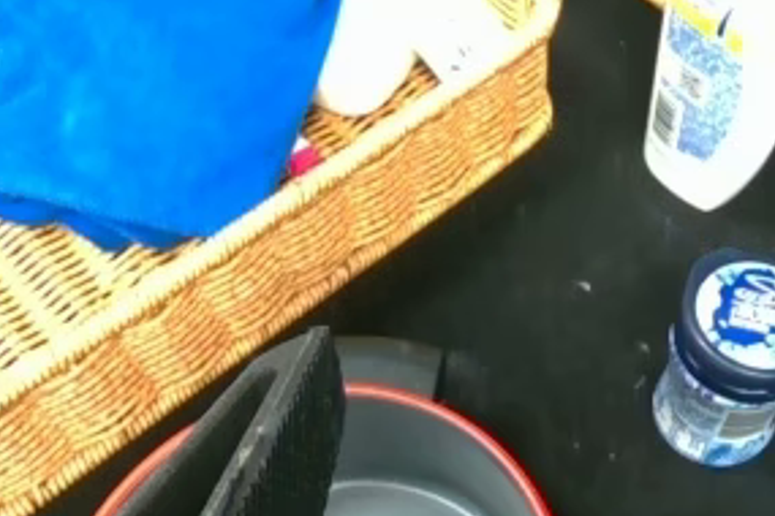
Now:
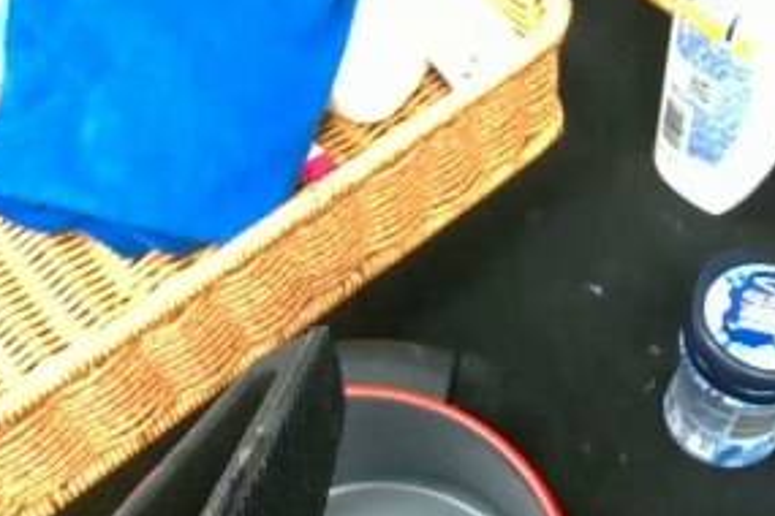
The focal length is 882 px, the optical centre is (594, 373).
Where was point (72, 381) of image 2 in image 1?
[51, 377]
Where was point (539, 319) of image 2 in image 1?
[528, 315]
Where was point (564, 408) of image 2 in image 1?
[552, 406]
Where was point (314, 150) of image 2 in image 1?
[299, 143]
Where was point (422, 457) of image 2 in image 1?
[409, 455]
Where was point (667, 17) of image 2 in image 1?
[658, 11]
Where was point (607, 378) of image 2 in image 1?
[596, 376]
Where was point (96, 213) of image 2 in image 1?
[77, 206]
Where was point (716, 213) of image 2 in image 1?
[706, 209]
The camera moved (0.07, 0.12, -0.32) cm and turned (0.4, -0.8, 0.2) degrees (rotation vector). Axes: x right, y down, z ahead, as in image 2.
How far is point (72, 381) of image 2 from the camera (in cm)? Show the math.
Same point in image 1: (51, 377)
Lens distortion: small
Corrected for the turn = (51, 377) rotated by (-0.4, 0.8, -0.2) degrees = (68, 385)
Disparity in x = 68 - 72 = -4 px, too small to triangulate
Estimated depth ≈ 28.9 cm
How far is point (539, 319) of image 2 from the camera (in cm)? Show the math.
Same point in image 1: (528, 315)
Lens distortion: small
Corrected for the turn = (528, 315) rotated by (-0.4, 0.8, -0.2) degrees = (540, 321)
Disparity in y = 321 - 319 = 2 px, too small to triangulate
Estimated depth ≈ 36.9 cm
